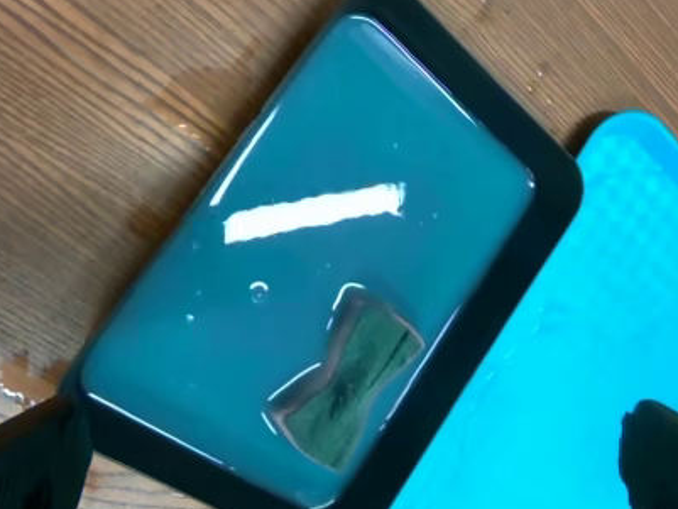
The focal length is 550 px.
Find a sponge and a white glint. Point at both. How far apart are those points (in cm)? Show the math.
Sponge: pixel (352, 376), depth ≈ 30.5 cm
White glint: pixel (315, 213), depth ≈ 31.1 cm
Offset in the image plane ≈ 9.3 cm
Depth offset = 31.1 - 30.5 = 0.6 cm
Total distance = √(offset in the image plane² + depth offset²) = √(9.3² + 0.6²) = 9.3 cm
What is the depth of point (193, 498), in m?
0.275
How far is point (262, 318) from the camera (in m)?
0.305
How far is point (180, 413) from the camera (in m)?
0.294
